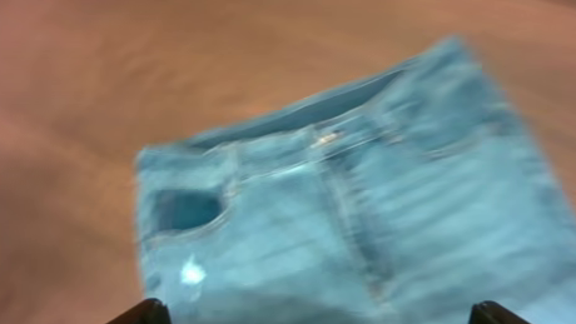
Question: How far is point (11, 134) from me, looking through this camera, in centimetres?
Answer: 48.0 centimetres

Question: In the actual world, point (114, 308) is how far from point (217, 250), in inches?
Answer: 4.5 inches

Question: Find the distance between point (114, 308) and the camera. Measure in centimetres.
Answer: 41.2 centimetres

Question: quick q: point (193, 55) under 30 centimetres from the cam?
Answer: Nope

